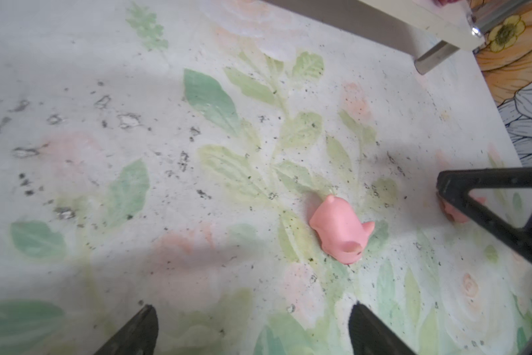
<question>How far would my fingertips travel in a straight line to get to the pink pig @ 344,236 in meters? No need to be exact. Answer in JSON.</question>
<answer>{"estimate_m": 0.09}</answer>
